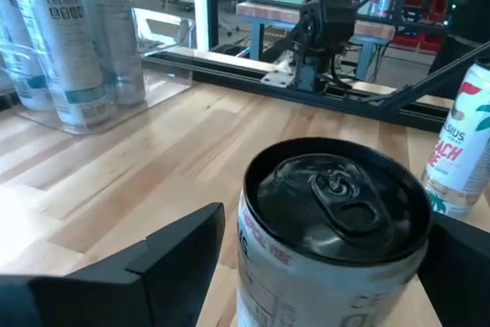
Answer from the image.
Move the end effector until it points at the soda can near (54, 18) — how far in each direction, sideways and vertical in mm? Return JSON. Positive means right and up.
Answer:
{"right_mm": -258, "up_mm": 97}
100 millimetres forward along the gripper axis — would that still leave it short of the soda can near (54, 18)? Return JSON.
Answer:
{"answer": true}
